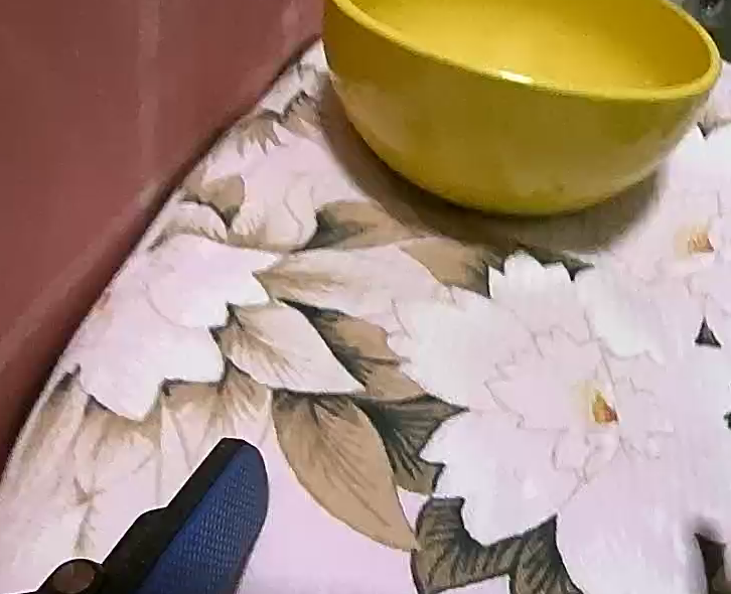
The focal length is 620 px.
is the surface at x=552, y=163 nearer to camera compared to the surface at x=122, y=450 no
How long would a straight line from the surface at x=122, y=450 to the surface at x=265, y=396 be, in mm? roughly 35 mm
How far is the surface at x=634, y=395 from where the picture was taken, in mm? roughly 154 mm
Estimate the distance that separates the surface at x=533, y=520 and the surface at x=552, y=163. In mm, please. roughly 95 mm
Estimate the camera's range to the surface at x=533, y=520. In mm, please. roughly 126 mm
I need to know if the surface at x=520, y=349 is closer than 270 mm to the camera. yes
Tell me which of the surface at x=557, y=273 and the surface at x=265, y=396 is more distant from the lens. the surface at x=557, y=273
